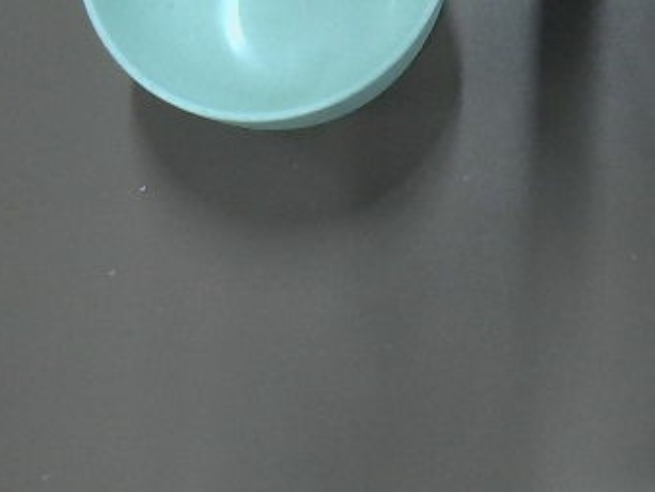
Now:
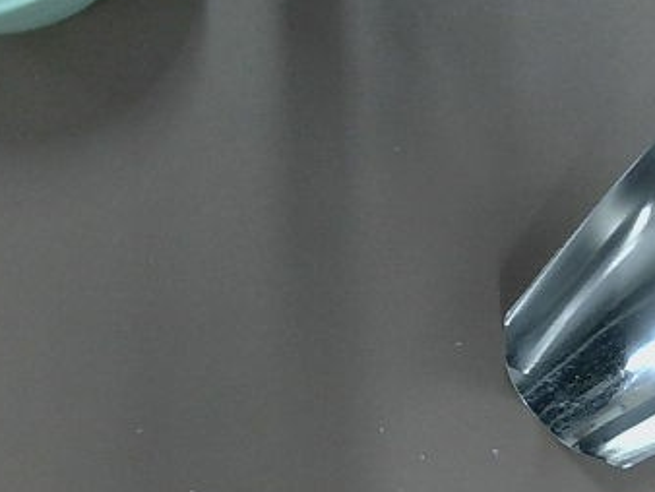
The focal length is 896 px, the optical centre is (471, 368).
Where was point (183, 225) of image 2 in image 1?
[420, 316]
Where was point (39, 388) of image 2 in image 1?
[272, 459]
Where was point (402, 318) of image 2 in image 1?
[625, 424]
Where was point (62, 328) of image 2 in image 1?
[299, 404]
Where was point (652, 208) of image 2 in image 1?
out of view
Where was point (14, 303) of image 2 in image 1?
[256, 376]
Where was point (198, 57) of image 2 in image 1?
[448, 155]
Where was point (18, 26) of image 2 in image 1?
[296, 124]
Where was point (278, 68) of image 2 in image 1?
[524, 171]
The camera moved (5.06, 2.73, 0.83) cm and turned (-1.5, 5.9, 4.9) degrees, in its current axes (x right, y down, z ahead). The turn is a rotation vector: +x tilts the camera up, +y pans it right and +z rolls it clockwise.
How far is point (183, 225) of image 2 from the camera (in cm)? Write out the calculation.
Match in image 1: (420, 316)
Lens distortion: small
Corrected for the turn = (420, 316) rotated by (1.5, -5.9, -4.9) degrees = (321, 300)
Disparity in x = 321 - 183 = 138 px
Pixels from centre = 321 - 471 = -150 px
Depth = (focal length × move right - pixels from centre × move ahead) / disparity = (896 × 5.06 - (-150) × 0.83) / 138 = (4533.76 - (-124.5)) / 138 = 4658.26 / 138 = 33.8 cm
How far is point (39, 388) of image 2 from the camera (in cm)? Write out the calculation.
Match in image 1: (272, 459)
Lens distortion: small
Corrected for the turn = (272, 459) rotated by (1.5, -5.9, -4.9) degrees = (181, 459)
Disparity in x = 181 - 39 = 142 px
Pixels from centre = 181 - 471 = -290 px
Depth = (focal length × move right - pixels from centre × move ahead) / disparity = (896 × 5.06 - (-290) × 0.83) / 142 = (4533.76 - (-240.7)) / 142 = 4774.46 / 142 = 33.6 cm
